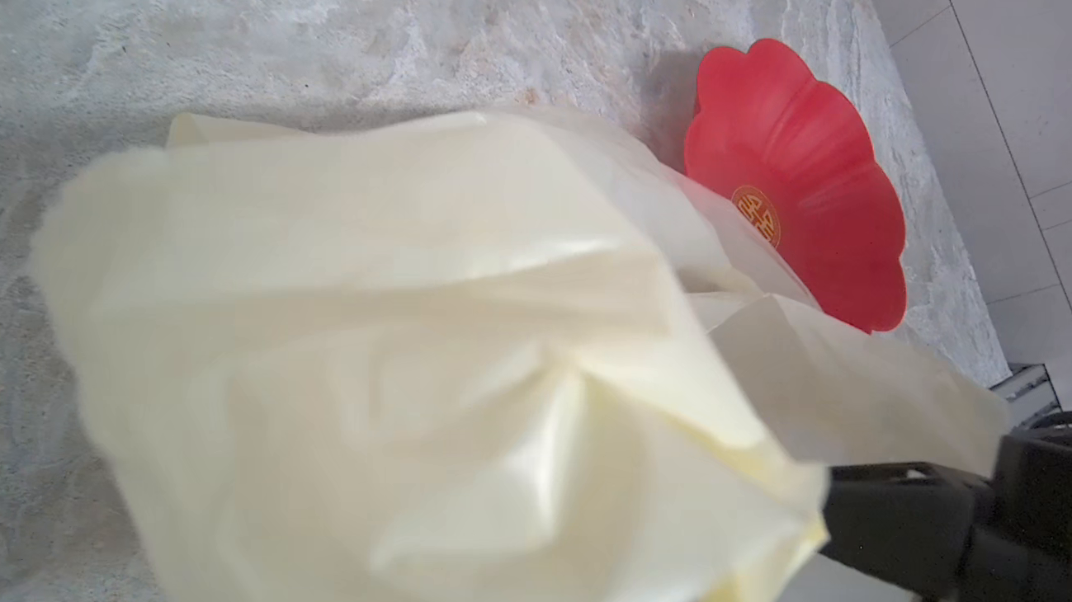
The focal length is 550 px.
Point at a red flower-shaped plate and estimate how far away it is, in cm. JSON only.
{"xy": [795, 193], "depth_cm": 50.4}
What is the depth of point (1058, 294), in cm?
63.0
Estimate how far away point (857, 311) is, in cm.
46.3
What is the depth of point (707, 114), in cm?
43.5
